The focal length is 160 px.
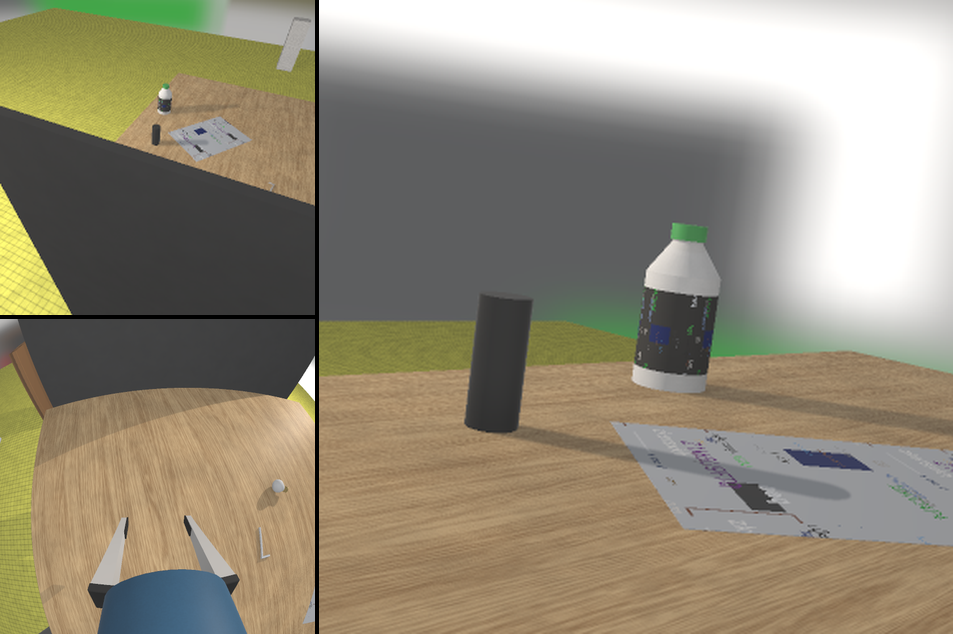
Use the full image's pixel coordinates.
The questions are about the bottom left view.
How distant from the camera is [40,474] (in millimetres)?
229

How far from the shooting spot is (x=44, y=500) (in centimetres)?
21.0

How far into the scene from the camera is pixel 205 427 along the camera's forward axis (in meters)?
0.307

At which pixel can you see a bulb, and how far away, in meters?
[278,486], 0.241 meters

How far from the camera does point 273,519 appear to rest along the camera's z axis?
0.774 ft

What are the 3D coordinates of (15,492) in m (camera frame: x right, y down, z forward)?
(-1.118, 0.129, 0.903)

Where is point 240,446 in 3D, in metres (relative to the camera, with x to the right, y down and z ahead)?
(0.172, -0.063, 0.298)

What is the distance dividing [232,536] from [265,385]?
24.09 inches

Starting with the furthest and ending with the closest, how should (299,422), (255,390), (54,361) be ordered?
1. (255,390)
2. (299,422)
3. (54,361)

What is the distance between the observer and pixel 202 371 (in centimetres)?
39.2

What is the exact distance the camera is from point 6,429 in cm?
116.0

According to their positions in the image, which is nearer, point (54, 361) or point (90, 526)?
point (90, 526)

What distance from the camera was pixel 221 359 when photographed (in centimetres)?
36.0

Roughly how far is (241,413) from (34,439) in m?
1.554

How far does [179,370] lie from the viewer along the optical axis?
37.8cm

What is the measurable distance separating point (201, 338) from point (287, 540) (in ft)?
1.629

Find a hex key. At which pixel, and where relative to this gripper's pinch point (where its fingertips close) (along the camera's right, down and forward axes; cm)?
[261,545], offset (17.6, 6.9, 5.1)

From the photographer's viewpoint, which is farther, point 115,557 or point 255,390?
point 255,390

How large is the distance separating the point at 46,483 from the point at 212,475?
0.926 ft
